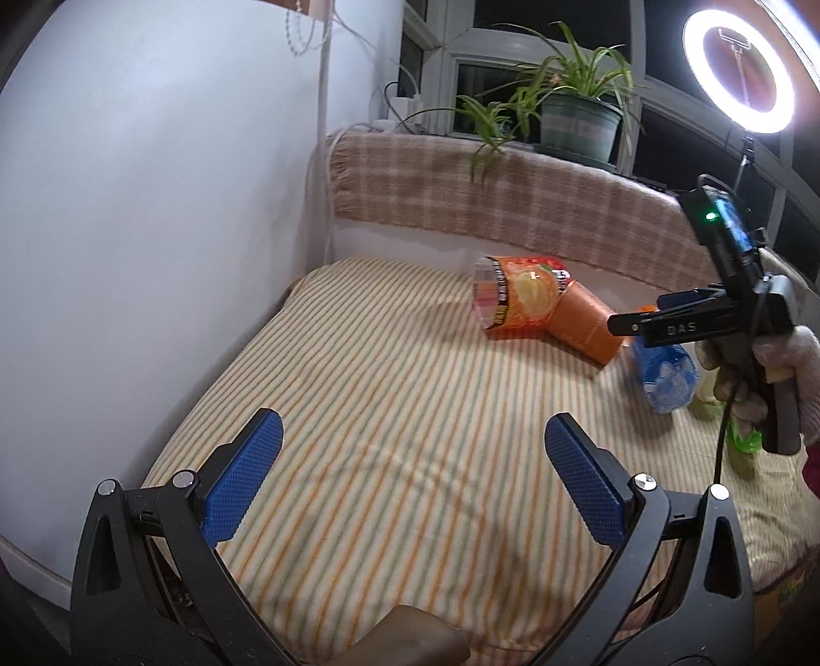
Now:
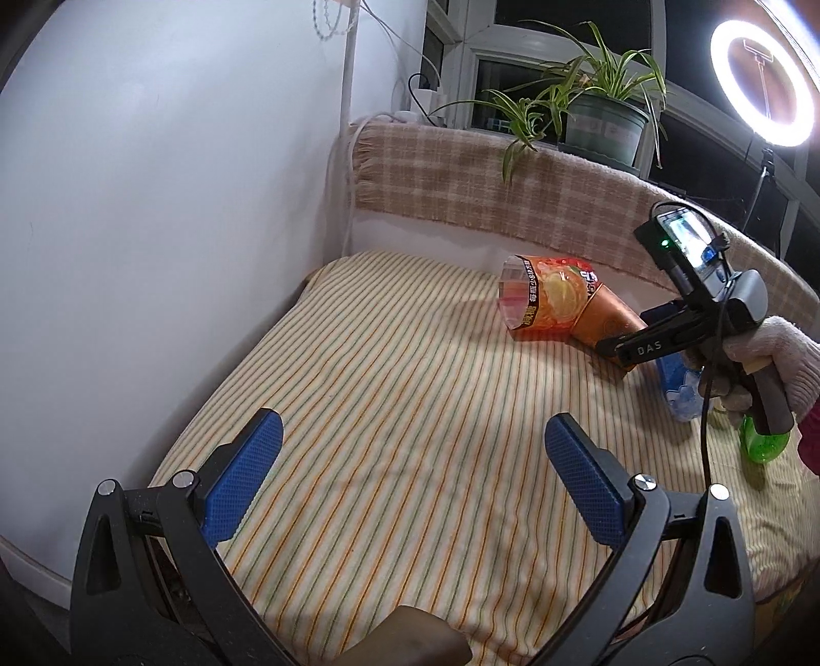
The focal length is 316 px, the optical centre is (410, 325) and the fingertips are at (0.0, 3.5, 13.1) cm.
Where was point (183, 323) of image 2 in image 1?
[174, 331]
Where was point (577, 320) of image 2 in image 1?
[550, 317]
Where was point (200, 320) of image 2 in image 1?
[190, 328]
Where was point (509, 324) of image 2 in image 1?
[483, 324]
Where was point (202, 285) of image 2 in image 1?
[191, 294]
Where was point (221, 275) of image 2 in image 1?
[208, 285]
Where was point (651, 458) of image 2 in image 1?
[630, 451]
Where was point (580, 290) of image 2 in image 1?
[551, 288]
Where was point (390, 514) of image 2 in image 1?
[360, 505]
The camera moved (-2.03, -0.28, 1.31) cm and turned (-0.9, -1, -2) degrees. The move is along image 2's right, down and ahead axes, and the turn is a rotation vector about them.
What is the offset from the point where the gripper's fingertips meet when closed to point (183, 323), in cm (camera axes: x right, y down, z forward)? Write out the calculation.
In image 1: (174, 331)
Lens distortion: too large to triangulate
Estimated depth ≈ 24.6 cm
Right of the camera ≈ -21.7 cm
Down from the camera ≈ -0.2 cm
From the fingertips = (right, down, depth) − fingertips = (-21.7, -0.2, 24.6) − (0.0, 3.5, 13.1) = (-21.7, -3.7, 11.5) cm
Between the fingers? no
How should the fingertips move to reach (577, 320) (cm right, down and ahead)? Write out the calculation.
In image 1: (550, 317)
Lens distortion: too large to triangulate
Estimated depth ≈ 29.7 cm
Right of the camera ≈ 17.4 cm
Down from the camera ≈ -0.5 cm
From the fingertips = (right, down, depth) − fingertips = (17.4, -0.5, 29.7) − (0.0, 3.5, 13.1) = (17.4, -4.0, 16.6) cm
Between the fingers? no
